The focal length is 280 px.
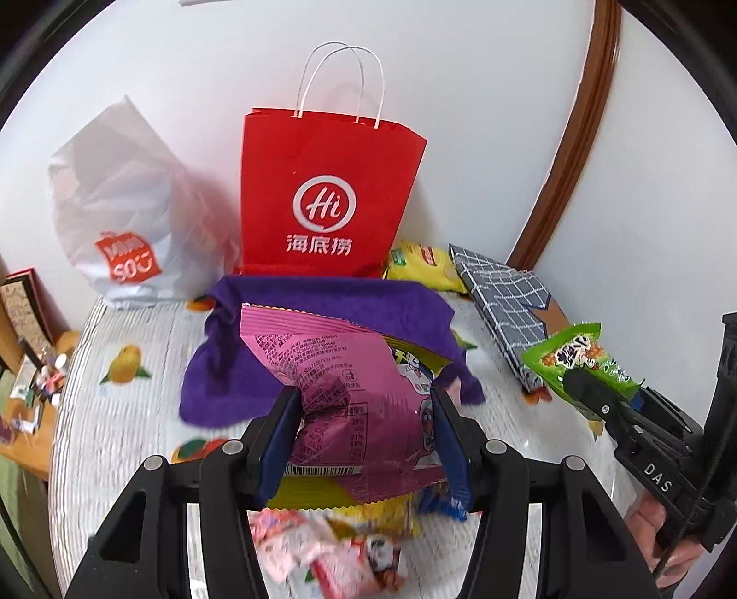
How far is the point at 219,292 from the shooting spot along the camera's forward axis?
35.9 cm

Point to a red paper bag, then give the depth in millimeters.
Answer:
[327, 193], 339 millimeters

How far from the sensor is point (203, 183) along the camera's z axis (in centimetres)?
37.5

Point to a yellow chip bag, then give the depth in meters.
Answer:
[424,267], 0.508 meters

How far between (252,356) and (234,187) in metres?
0.285

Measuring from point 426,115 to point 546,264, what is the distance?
1.616ft

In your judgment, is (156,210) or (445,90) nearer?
(156,210)

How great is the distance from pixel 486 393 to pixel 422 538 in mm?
233

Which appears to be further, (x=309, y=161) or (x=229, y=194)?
(x=229, y=194)

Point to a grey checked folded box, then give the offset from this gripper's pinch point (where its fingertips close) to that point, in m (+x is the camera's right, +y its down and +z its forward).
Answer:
(511, 303), offset (0.315, -0.069, 0.411)

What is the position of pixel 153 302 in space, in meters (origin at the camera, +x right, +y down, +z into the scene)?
(-0.324, -0.028, 0.349)

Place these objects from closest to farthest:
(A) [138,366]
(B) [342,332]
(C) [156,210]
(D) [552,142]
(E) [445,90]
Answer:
1. (B) [342,332]
2. (C) [156,210]
3. (A) [138,366]
4. (E) [445,90]
5. (D) [552,142]

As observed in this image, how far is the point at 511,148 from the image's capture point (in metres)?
0.470

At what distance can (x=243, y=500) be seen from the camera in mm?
58

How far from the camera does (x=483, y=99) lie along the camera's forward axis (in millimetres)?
379

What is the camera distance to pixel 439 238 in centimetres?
60.4

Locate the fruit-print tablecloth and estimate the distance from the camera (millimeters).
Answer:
(125, 369), 272 millimeters

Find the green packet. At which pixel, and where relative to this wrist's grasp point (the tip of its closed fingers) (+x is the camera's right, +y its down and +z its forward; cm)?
(581, 355), offset (14.9, -1.1, 2.0)

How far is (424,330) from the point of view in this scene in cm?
42.7

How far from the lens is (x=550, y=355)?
0.164 m

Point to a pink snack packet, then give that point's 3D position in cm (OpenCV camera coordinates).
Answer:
[350, 396], at (-0.4, 2.7, 9.8)

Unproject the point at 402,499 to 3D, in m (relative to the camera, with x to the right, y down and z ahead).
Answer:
(0.037, 0.170, 0.228)

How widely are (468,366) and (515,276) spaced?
339mm
